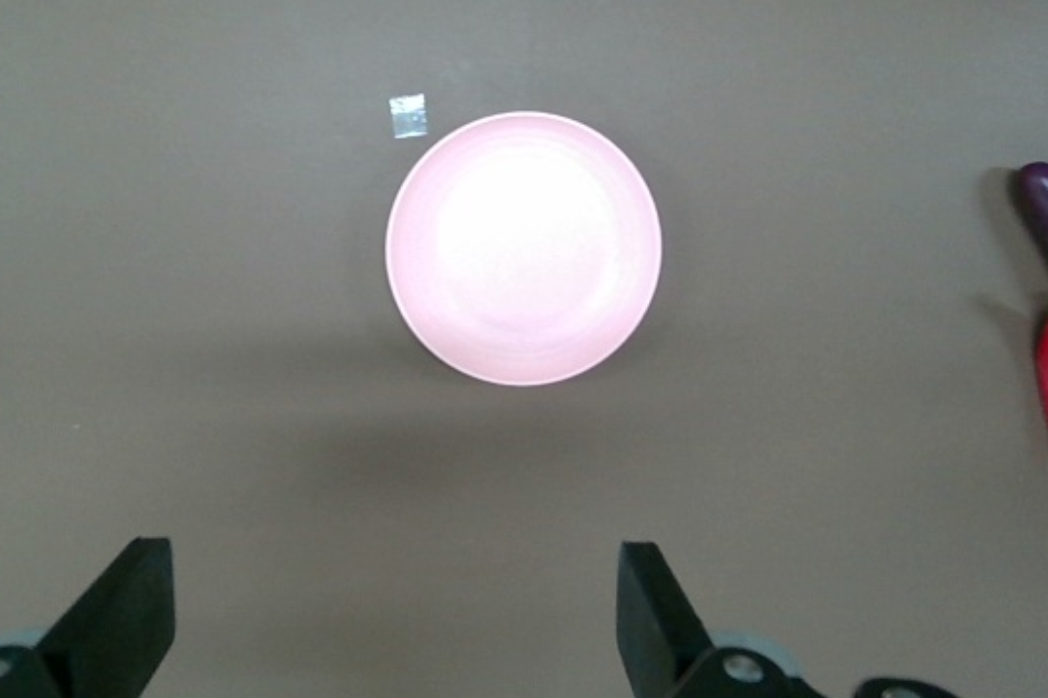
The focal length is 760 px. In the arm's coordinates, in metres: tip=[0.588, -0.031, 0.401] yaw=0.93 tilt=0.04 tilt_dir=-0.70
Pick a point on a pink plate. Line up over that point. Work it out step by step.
Pink plate: at (524, 247)
Going straight down, the gripper lands at: (433, 287)
Gap right in the image ≈ 0.068 m
Gap up in the image ≈ 0.028 m
Image right, in the arm's axes = (cos(yaw), sin(yaw)) = (cos(0.93), sin(0.93)) = (0.598, 0.802)
Image up, in the arm's axes = (-sin(yaw), cos(yaw)) = (-0.802, 0.598)
Move = gap right × image right + gap up × image up = 0.068 × (0.598, 0.802) + 0.028 × (-0.802, 0.598) = (0.018, 0.071) m
Goal = tip + move = (0.588, -0.031) + (0.018, 0.071) = (0.606, 0.040) m
Distance to move = √(0.018² + 0.071²) = 0.073 m
Lined up already (within 0.02 m)? 0.073 ≥ 0.02, so no
